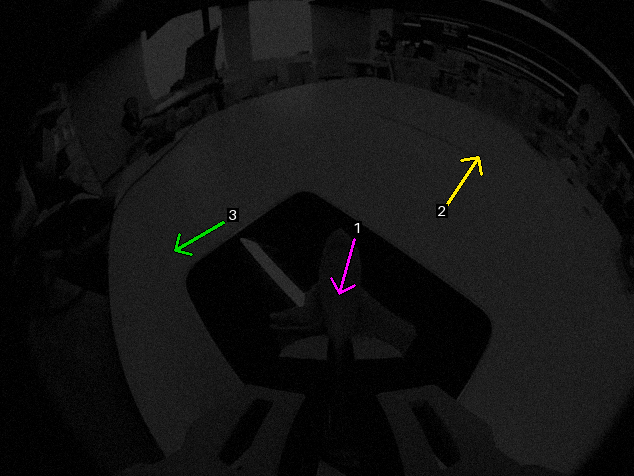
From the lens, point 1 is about 112 mm away.
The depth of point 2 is 296 mm.
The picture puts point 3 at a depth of 182 mm.
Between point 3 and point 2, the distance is 489 mm.
